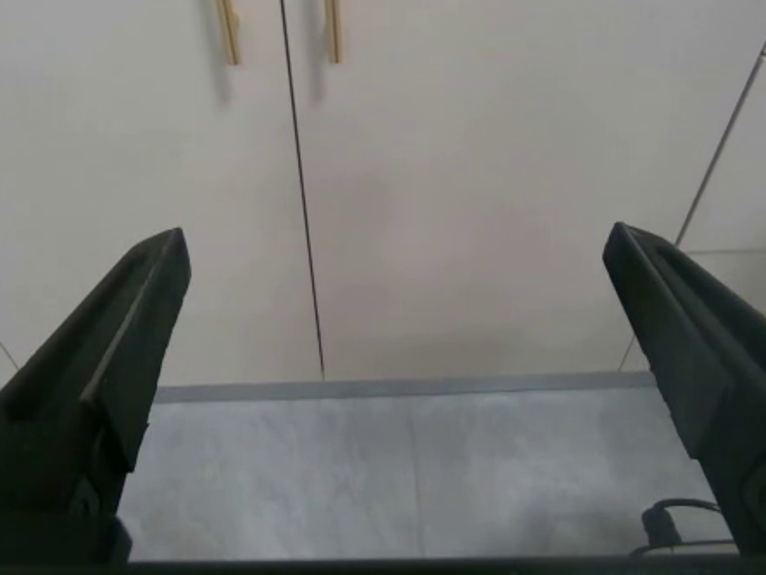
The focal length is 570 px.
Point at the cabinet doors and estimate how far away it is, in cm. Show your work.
Pixel: (501, 159)
Edge pixels: (304, 166), (706, 166)
Size in the image = 706 - 304 = 402 px
True size ~ 37.0 cm
Depth = focal length * true size / size in the image = 570 * 37.0 / 402 = 52.5 cm
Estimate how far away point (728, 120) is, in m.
0.49
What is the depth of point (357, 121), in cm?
47.3
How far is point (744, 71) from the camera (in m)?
0.46
